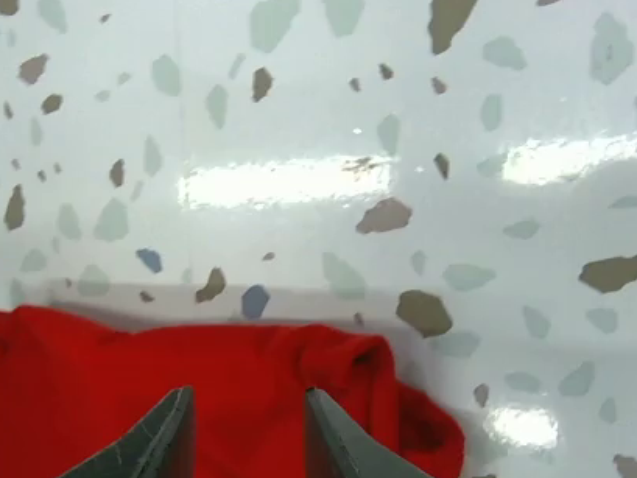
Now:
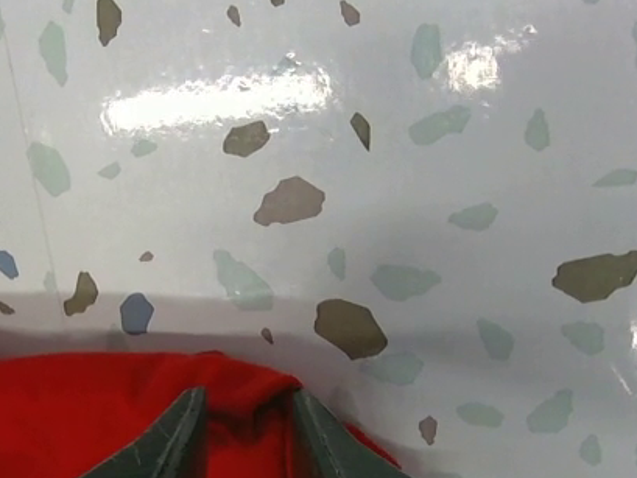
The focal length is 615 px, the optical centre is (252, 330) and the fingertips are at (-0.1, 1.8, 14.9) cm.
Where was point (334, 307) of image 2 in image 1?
[413, 296]
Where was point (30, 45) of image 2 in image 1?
[199, 101]
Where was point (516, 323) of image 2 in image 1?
[551, 309]
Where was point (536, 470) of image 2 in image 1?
[566, 429]
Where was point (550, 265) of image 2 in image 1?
[577, 265]
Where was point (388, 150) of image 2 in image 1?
[461, 180]
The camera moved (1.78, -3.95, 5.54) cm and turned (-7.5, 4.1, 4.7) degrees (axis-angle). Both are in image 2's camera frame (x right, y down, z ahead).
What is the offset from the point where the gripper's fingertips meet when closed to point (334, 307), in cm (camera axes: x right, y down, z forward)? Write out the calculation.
Same point in image 1: (413, 296)
Lens distortion: small
With the camera's turn undone = (413, 296) rotated by (7.5, -4.1, -4.7) degrees = (362, 204)
Disparity in y = 204 - 307 = -103 px
Pixels from centre = 204 - 330 = -126 px
Depth = (focal length * move down - pixels from centre * move ahead) / disparity = (615 * (-3.95) - (-126) * 5.54) / (-103) = (-2429.25 - (-698.04)) / (-103) = -1731.21 / (-103) = 16.8 cm
Right of the camera = (x - centre x) * depth / focal length = (334 - 252) * 16.8 / 615 = 2.2 cm
Down from the camera = (y - centre y) * depth / focal length = (307 - 330) * 16.8 / 615 = -0.6 cm
From the fingertips = (right, down, depth) - fingertips = (2.2, -0.6, 16.8) - (-0.1, 1.8, 14.9) = (2.3, -2.4, 1.9) cm
Between the fingers? no
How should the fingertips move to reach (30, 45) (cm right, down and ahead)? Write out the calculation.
Same point in image 1: (199, 101)
Lens distortion: small
With the camera's turn undone = (199, 101) rotated by (7.5, -4.1, -4.7) degrees = (126, 9)
Disparity in x = 126 - 30 = 96 px
Pixels from centre = 126 - 252 = -126 px
Depth = (focal length * move right - pixels from centre * move ahead) / disparity = (615 * 1.78 - (-126) * 5.54) / 96 = (1094.7 - (-698.04)) / 96 = 1792.74 / 96 = 18.7 cm
Right of the camera = (x - centre x) * depth / focal length = (30 - 252) * 18.7 / 615 = -6.8 cm
Down from the camera = (y - centre y) * depth / focal length = (45 - 330) * 18.7 / 615 = -8.7 cm
From the fingertips = (right, down, depth) - fingertips = (-6.8, -8.7, 18.7) - (-0.1, 1.8, 14.9) = (-6.7, -10.5, 3.8) cm
Between the fingers? no
